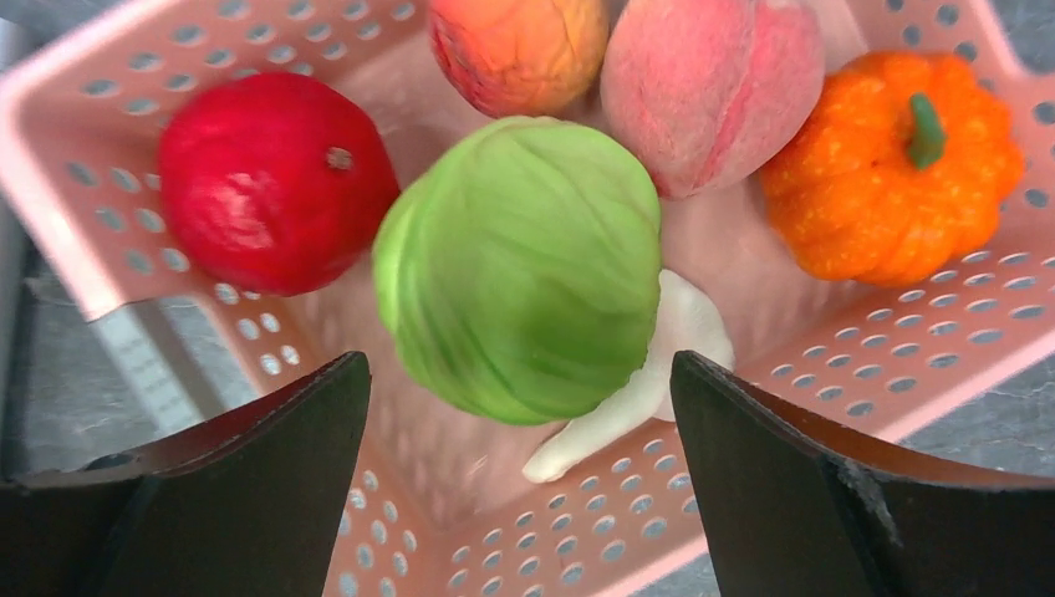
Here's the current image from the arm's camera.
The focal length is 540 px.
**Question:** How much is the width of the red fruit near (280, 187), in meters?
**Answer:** 0.068

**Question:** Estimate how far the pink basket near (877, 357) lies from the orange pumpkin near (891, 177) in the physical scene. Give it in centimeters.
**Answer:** 6.1

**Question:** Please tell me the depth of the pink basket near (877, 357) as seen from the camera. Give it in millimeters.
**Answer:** 184

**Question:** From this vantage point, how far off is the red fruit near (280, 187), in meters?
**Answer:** 0.152

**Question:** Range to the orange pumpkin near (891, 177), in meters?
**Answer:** 0.175

